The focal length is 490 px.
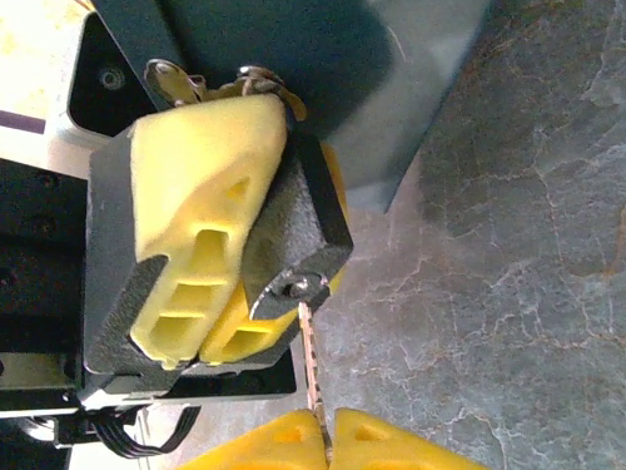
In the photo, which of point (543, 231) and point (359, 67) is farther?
point (543, 231)

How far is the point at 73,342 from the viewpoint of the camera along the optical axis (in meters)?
0.137

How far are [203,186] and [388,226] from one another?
0.132 meters

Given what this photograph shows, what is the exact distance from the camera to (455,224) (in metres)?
0.174

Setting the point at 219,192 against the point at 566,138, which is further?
the point at 566,138

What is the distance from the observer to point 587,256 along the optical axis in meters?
0.123

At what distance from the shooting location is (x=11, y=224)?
133 millimetres

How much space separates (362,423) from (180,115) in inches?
2.77

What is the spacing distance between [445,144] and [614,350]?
102 millimetres

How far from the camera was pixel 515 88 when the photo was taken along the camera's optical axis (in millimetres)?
161

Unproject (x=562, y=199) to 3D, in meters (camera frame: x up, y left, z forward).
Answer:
(0.010, -0.070, 0.134)

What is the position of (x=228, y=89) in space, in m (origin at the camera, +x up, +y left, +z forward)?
(0.033, 0.019, 0.112)

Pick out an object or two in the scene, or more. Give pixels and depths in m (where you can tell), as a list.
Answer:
- key (311, 361)
- padlock (302, 236): 0.092 m

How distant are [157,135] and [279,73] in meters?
0.030

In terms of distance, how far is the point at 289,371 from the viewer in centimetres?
16.4

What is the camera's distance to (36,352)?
0.131 meters

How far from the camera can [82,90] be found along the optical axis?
16.0 cm

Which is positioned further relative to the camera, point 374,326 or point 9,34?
point 9,34
